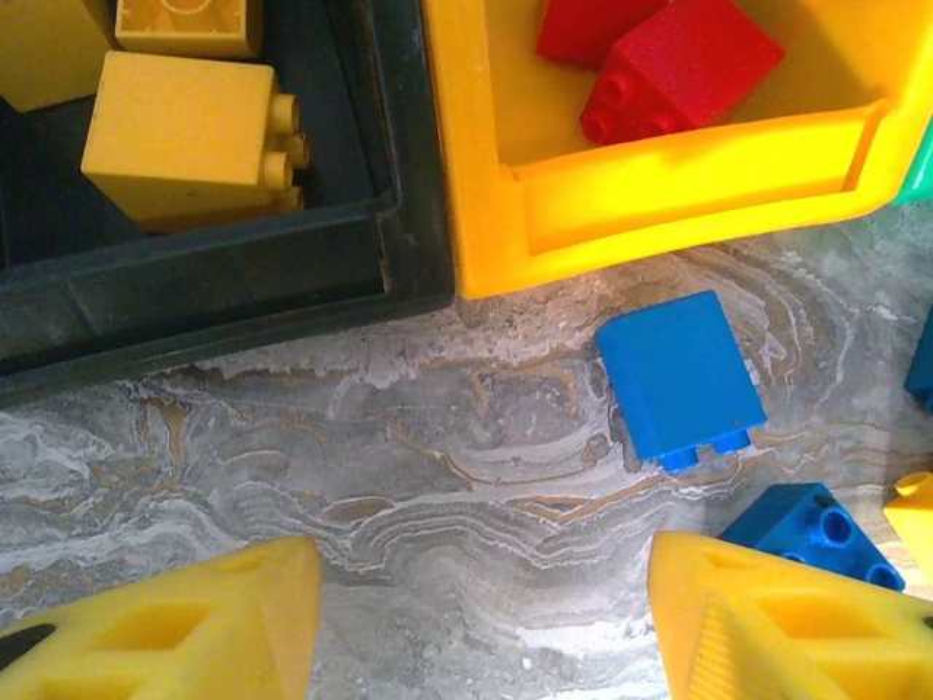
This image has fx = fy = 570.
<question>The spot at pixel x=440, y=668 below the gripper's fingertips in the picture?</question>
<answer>Yes.</answer>
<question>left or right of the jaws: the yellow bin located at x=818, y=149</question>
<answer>Looks like right.</answer>
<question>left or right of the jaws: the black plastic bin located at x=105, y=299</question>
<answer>Looks like left.</answer>
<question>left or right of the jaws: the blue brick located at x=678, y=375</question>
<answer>Looks like right.</answer>
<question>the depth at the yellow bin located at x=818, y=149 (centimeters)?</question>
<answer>I'd say 13.8 cm.</answer>
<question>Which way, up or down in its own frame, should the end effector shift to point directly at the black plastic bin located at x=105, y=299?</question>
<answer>Move the gripper up.</answer>
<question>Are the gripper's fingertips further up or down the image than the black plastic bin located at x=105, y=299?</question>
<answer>The gripper's fingertips are further down in the image.</answer>
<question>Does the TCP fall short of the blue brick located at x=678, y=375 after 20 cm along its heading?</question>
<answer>no</answer>
